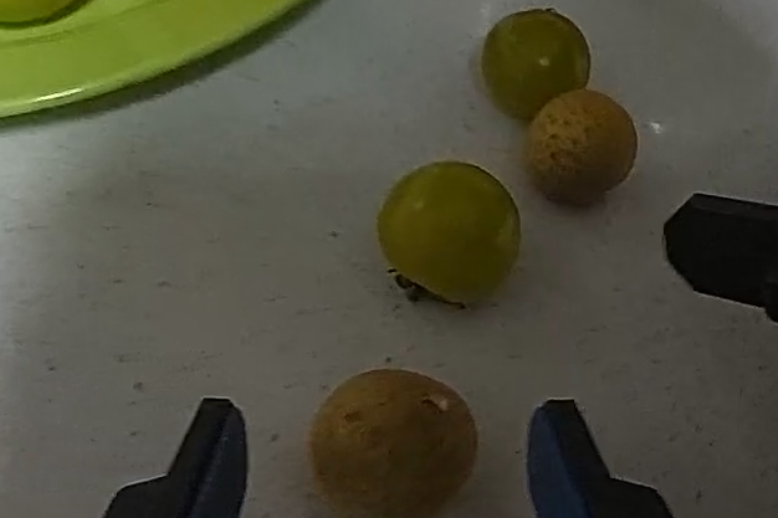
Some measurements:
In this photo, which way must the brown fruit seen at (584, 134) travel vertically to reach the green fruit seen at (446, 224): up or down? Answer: down
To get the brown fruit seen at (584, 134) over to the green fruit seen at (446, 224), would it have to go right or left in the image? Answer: left
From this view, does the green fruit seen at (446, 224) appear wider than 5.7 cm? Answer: no
